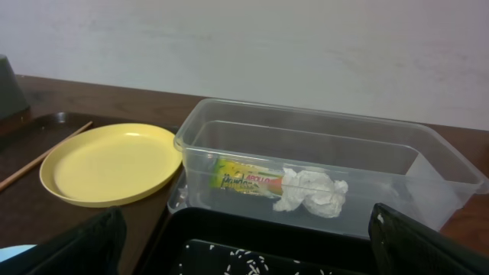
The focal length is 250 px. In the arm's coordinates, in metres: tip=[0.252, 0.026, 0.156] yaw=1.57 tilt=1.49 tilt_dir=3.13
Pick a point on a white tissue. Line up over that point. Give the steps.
White tissue: pixel (309, 189)
Spot straight below the gripper: below the picture
Gap right in the picture ≈ 0.076 m
Gap up in the picture ≈ 0.135 m
Picture right, in the arm's axes = (cos(yaw), sin(yaw)) = (cos(1.57), sin(1.57)) = (0.001, 1.000)
Picture up, in the arm's axes = (-sin(yaw), cos(yaw)) = (-1.000, 0.001)
Move = gap right * picture right + gap up * picture up = 0.076 * (0.001, 1.000) + 0.135 * (-1.000, 0.001) = (-0.135, 0.076) m
Goal = tip + move = (0.252, 0.026) + (-0.135, 0.076) = (0.117, 0.102) m
Length of the move = sqrt((-0.135)^2 + 0.076^2) = 0.155 m
Lined up before moving (within 0.02 m)? 0.155 >= 0.02, so no
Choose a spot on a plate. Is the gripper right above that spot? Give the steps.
Plate: pixel (116, 163)
Spot straight below the gripper: below the picture
Gap right in the picture ≈ -0.179 m
Gap up in the picture ≈ 0.236 m
Picture right, in the arm's axes = (cos(yaw), sin(yaw)) = (cos(1.57), sin(1.57)) = (0.001, 1.000)
Picture up, in the arm's axes = (-sin(yaw), cos(yaw)) = (-1.000, 0.001)
Move = gap right * picture right + gap up * picture up = -0.179 * (0.001, 1.000) + 0.236 * (-1.000, 0.001) = (-0.236, -0.179) m
Goal = tip + move = (0.252, 0.026) + (-0.236, -0.179) = (0.016, -0.153) m
Length of the move = sqrt((-0.236)^2 + (-0.179)^2) = 0.296 m
Lined up (within 0.02 m)? 0.296 >= 0.02, so no
